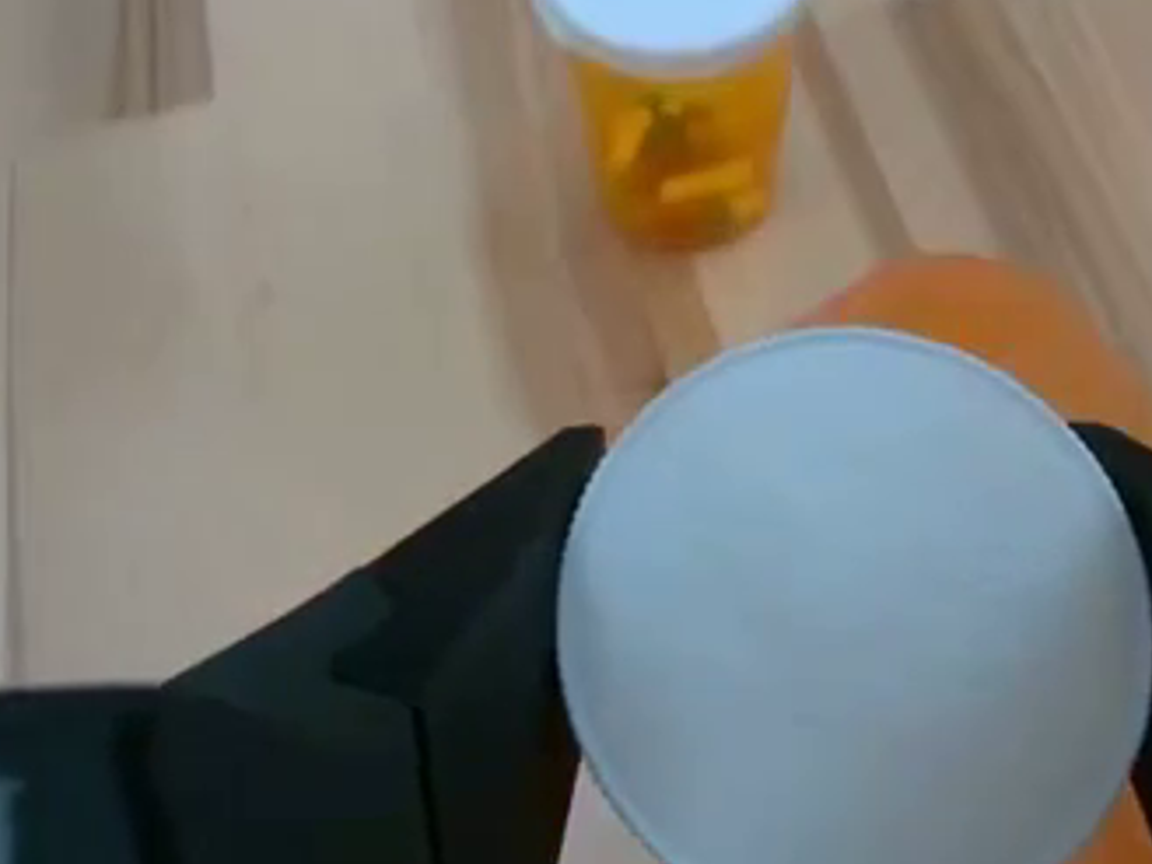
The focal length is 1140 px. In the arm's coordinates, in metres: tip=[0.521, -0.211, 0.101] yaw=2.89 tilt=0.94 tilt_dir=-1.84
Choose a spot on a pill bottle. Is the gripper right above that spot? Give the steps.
Pill bottle: pixel (863, 606)
Where the gripper would land: (849, 482)
Offset right in the image ~ -0.001 m
Offset up in the image ~ -0.018 m
Image right, in the arm's axes = (cos(yaw), sin(yaw)) = (cos(2.89), sin(2.89)) = (-0.969, 0.249)
Image up, in the arm's axes = (-sin(yaw), cos(yaw)) = (-0.249, -0.969)
Move = offset right * image right + offset up * image up = -0.001 * (-0.969, 0.249) + (-0.018) * (-0.249, -0.969) = (0.005, 0.017) m
Goal = tip + move = (0.521, -0.211) + (0.005, 0.017) = (0.526, -0.194) m
Distance to move = sqrt(0.005**2 + 0.017**2) = 0.018 m
Lined up (within 0.02 m)? 0.018 < 0.02, so yes
